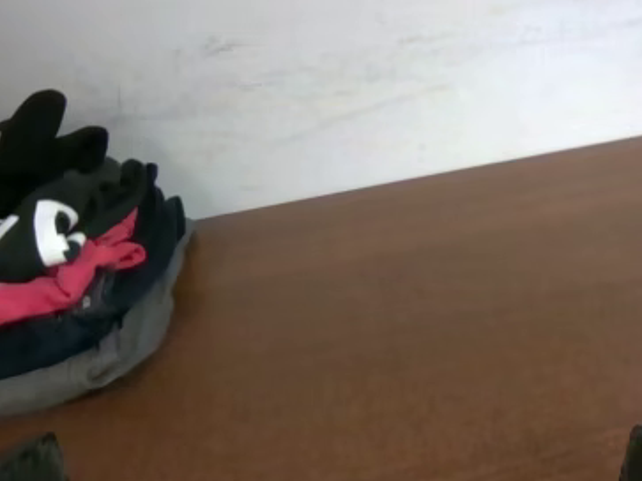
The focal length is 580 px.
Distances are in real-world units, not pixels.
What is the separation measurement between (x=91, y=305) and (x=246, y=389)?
121 millimetres

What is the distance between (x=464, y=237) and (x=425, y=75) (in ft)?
0.62

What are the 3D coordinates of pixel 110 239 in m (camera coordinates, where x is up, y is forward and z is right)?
(0.000, 0.468, -0.168)

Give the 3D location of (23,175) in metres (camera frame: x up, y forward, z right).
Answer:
(0.048, 0.436, -0.220)

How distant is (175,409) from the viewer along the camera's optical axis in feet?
1.23

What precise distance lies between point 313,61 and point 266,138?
93 mm

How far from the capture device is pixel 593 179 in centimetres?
55.9

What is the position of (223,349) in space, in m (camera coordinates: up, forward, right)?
(-0.080, 0.423, -0.071)

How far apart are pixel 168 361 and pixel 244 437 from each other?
107 mm

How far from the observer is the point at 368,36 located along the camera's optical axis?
56.9 centimetres

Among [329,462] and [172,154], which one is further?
[172,154]

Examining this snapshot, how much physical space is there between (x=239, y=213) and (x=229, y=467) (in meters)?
0.35

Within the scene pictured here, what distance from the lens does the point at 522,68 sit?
0.59 meters

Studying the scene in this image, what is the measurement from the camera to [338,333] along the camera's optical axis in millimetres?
415

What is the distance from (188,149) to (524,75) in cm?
35.9

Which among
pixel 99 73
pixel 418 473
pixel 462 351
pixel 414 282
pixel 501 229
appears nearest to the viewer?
pixel 418 473

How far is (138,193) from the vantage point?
0.52 metres

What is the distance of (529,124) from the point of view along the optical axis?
0.62 metres

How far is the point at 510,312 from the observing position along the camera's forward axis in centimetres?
40.0

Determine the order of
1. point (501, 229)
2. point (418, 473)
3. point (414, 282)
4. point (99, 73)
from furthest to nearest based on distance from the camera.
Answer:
point (99, 73) > point (501, 229) > point (414, 282) > point (418, 473)

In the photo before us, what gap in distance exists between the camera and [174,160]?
61.1 cm

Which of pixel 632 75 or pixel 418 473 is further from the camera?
pixel 632 75
